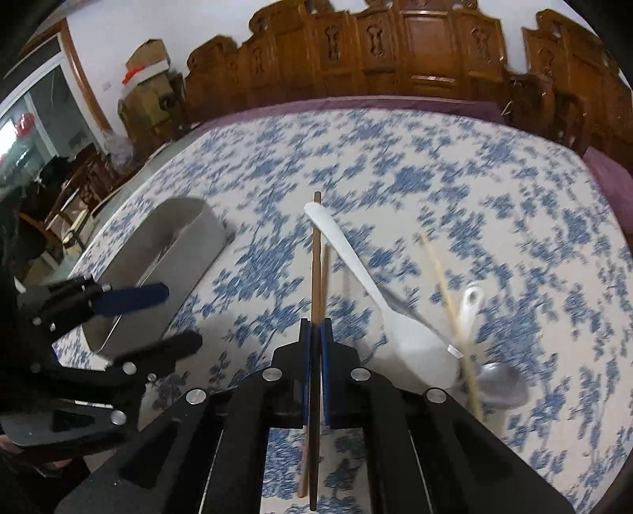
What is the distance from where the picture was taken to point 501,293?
153mm

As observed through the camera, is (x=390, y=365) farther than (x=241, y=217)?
No

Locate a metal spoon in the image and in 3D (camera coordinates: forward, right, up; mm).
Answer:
[501, 384], at (109, 120, -76)

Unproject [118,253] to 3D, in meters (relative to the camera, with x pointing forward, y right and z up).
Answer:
(0.239, -0.255, 0.018)

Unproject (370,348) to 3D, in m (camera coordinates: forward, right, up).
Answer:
(0.160, 0.038, -0.056)

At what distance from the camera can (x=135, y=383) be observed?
0.084 m

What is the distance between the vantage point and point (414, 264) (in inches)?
7.56

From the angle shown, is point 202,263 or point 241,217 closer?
point 202,263

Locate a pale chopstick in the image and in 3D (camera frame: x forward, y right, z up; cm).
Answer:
(444,288), at (16.8, 9.9, -1.7)

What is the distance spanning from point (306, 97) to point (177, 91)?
4.111 feet

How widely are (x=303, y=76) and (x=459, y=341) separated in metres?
1.354

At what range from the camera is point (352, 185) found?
280 millimetres

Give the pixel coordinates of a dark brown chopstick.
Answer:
(316, 245)

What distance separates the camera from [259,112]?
1137mm

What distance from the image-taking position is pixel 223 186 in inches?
14.56

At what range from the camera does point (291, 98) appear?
1.102 m

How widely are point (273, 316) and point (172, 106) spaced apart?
6.310 feet

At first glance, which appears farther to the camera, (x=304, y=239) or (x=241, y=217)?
(x=241, y=217)

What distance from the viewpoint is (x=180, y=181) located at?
45.8 cm

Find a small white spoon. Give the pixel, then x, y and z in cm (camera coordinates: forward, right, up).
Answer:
(470, 306), at (15.5, 11.7, -3.0)

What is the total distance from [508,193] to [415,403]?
0.278 m
